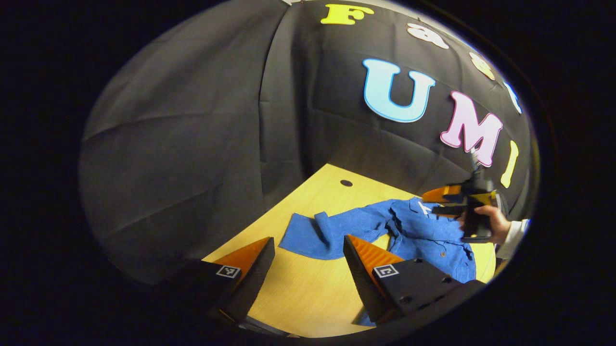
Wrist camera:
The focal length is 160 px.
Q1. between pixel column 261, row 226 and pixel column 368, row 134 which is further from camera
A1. Pixel column 368, row 134.

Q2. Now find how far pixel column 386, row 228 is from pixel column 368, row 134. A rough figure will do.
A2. 18 inches.

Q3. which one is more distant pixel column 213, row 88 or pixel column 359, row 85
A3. Pixel column 359, row 85.

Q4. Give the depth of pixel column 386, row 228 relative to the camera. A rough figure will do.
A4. 15 inches.

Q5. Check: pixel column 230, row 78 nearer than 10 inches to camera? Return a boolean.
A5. False

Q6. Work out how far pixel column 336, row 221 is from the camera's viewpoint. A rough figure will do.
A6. 15 inches.

